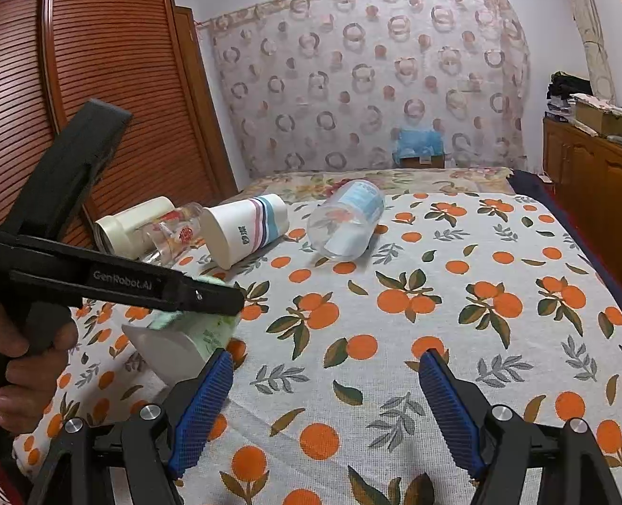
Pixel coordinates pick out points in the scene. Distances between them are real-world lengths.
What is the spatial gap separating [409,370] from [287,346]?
85mm

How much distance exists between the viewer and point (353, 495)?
0.327 feet

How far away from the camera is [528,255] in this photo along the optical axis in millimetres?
215

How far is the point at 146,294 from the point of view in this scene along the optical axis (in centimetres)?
11.1

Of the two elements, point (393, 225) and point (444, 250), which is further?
point (393, 225)

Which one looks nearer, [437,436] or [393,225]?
[437,436]

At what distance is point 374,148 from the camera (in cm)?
204.2

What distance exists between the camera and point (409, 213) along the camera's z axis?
33.1 centimetres

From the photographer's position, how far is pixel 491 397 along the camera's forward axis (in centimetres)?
12.3

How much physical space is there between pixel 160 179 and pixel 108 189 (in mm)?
271

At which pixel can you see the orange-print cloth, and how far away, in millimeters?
[375, 338], 185 millimeters

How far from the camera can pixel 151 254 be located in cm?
41.1

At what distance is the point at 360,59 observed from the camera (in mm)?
1719

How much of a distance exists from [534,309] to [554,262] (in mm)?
76

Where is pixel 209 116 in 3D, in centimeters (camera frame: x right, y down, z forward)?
(-80.0, -108.3, 203.0)

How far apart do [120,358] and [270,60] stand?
227.9cm

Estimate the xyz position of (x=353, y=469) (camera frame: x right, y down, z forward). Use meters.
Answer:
(0.020, 0.104, 0.112)

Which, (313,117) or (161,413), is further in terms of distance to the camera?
(313,117)

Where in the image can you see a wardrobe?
(114, 100)
